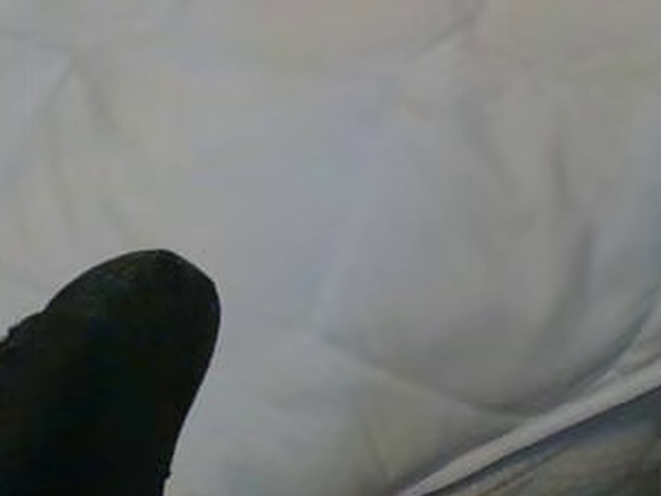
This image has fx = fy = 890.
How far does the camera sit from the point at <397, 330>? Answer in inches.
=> 11.2in
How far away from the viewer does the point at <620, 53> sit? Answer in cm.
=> 29.7cm
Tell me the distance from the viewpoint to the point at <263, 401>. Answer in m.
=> 0.281m
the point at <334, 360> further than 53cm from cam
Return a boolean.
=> false
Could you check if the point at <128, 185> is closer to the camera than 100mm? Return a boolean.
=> false
